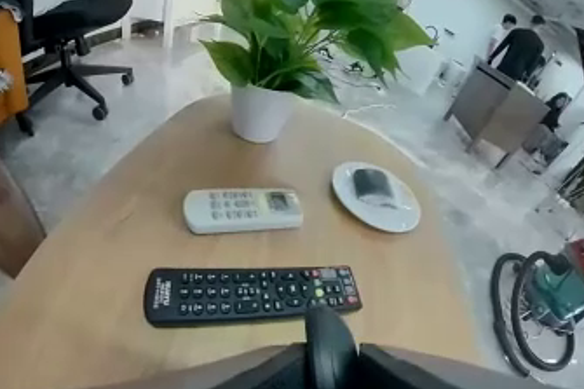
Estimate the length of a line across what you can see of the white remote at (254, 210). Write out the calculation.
True size ≈ 12.9 cm
Edges: (183, 212), (300, 209)
Apparent size = √((300 - 183)² + (212 - 209)²) = 117 px
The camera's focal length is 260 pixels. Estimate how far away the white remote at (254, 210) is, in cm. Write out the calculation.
Depth = focal length × true size / apparent size = 260 × 12.9 / 117 = 28.7 cm
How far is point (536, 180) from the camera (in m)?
2.772
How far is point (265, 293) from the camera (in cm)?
22.2
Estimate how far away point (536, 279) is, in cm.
109.7
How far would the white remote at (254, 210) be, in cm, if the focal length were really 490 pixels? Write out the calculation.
Depth = focal length × true size / apparent size = 490 × 12.9 / 117 = 54.0 cm
